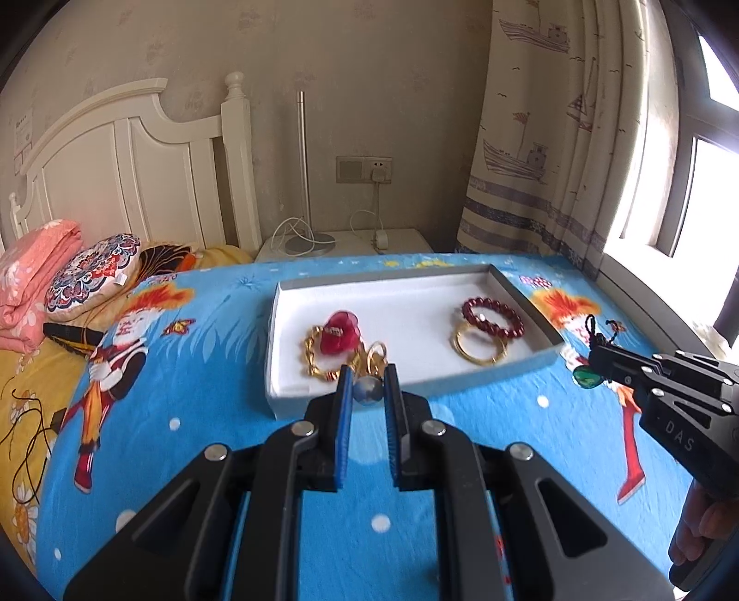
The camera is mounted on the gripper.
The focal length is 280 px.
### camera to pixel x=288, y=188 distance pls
I'd say 32.3 in.

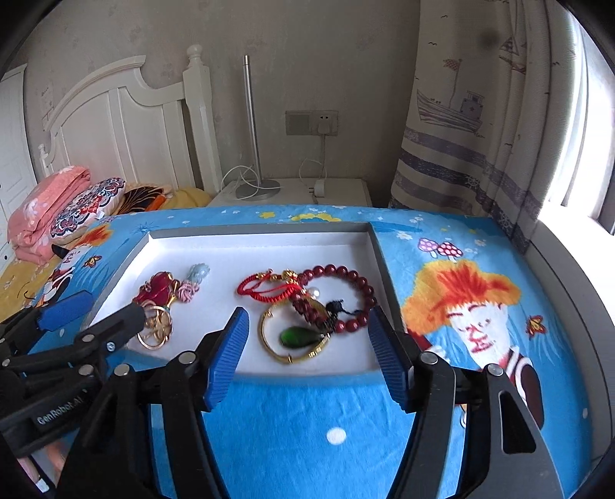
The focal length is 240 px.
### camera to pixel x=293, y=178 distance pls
I'd say 32.3 in.

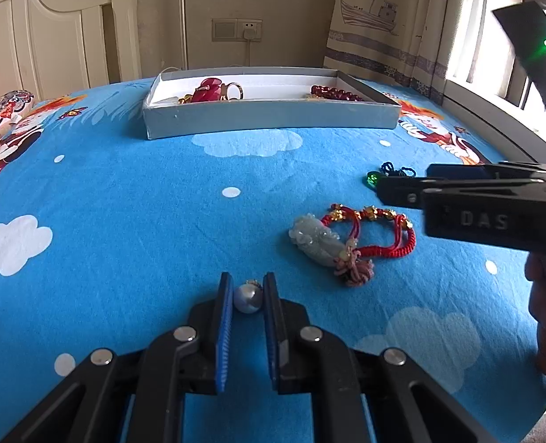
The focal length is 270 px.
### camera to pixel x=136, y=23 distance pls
I'd say 25.8 in.

